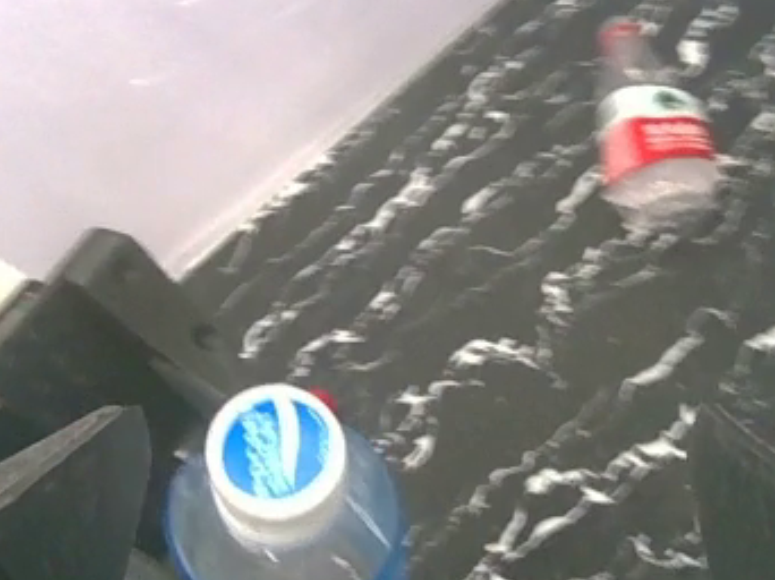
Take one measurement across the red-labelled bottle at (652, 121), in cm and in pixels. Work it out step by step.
Real span ≈ 6.9 cm
Edges: (600, 127), (706, 116)
Span in the image = √((706 − 600)² + (127 − 116)²) = 107 px
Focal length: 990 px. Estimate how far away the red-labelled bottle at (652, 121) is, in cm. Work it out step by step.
Distance from the camera = focal length × real span / span in the image = 990 × 6.9 / 107 = 63.8 cm
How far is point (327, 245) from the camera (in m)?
0.768
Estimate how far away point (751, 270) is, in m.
0.610
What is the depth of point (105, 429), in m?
0.132
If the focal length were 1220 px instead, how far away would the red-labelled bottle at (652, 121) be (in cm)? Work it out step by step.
Distance from the camera = focal length × real span / span in the image = 1220 × 6.9 / 107 = 78.7 cm
